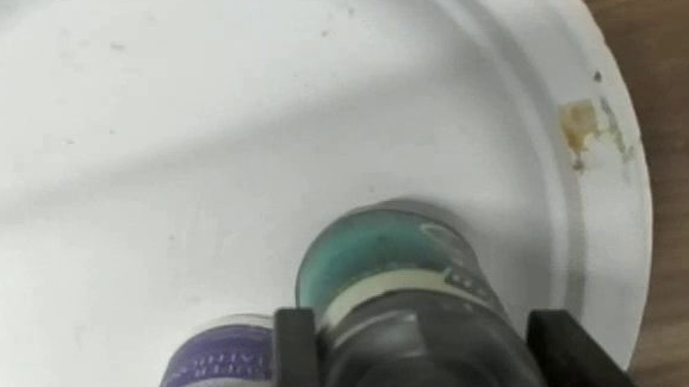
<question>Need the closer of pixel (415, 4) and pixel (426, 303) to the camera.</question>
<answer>Pixel (426, 303)</answer>
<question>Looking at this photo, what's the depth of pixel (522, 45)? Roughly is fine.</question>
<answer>8 in</answer>
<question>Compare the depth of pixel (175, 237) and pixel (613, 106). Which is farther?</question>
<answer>Pixel (175, 237)</answer>
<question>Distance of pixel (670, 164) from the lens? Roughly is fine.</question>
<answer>9 in</answer>
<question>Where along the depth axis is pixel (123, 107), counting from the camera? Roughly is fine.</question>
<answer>8 in</answer>
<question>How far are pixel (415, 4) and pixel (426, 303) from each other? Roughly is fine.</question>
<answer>3 in</answer>
